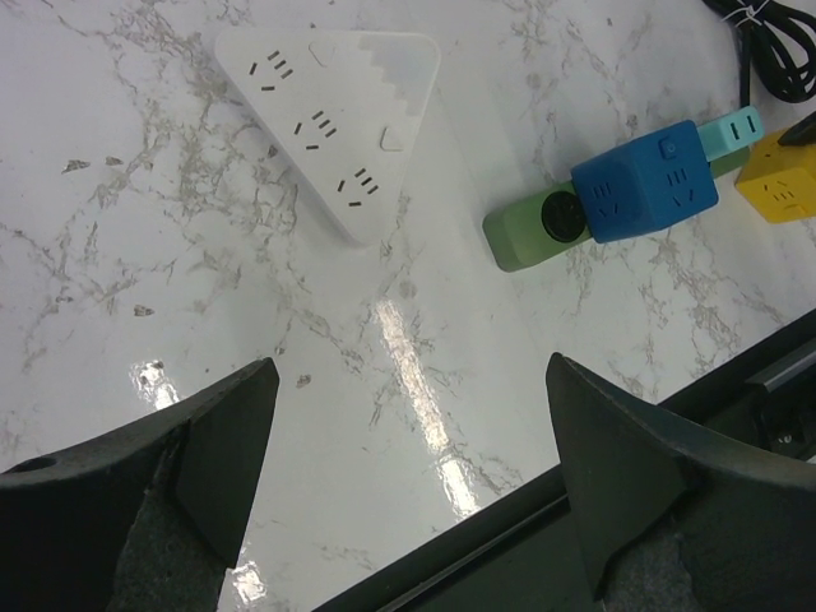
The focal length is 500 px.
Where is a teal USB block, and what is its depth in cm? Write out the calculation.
Position in the image: (732, 133)
Endpoints: (723, 116), (738, 150)
Apparent size = √((738 - 723)² + (150 - 116)²) = 37 px
True size ≈ 2.6 cm
Distance from the camera = focal length · true size / apparent size = 500 · 2.6 / 37 = 35.1 cm
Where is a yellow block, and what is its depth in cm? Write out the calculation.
Position in the image: (778, 179)
Endpoints: (775, 133), (775, 222)
Apparent size = 222 - 133 = 89 px
True size ≈ 7.9 cm
Distance from the camera = focal length · true size / apparent size = 500 · 7.9 / 89 = 44.4 cm
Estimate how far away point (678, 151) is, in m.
0.314
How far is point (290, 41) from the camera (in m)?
0.292
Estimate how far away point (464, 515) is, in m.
0.357
